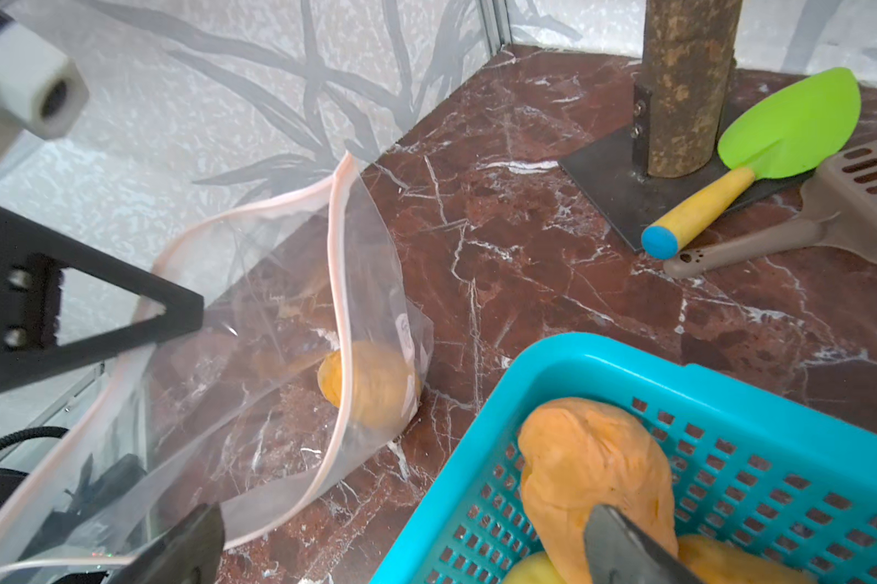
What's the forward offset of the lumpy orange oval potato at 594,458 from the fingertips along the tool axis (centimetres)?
About 4.7 cm.
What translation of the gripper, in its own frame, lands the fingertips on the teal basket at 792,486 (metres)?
Right: 0.147 m, down: 0.030 m, forward: 0.036 m.
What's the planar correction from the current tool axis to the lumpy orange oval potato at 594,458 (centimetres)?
Right: 7.7 cm, down: 2.9 cm.
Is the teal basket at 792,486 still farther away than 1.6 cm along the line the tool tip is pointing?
Yes.
